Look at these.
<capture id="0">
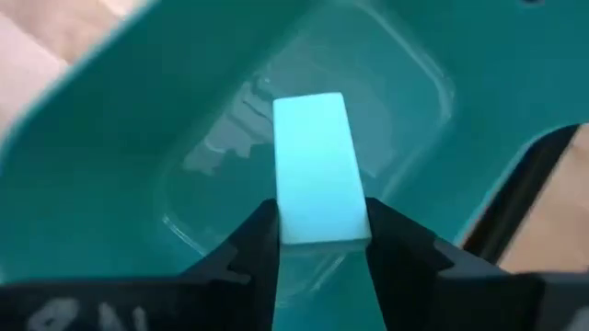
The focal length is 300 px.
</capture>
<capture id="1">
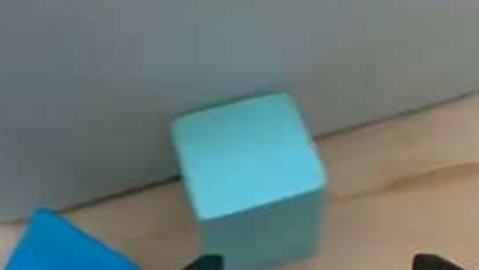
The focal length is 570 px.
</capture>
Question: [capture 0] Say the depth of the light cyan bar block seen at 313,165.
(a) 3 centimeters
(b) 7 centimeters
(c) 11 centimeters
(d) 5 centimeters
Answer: c

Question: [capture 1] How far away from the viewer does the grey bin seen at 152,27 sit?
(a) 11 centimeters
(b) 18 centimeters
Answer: a

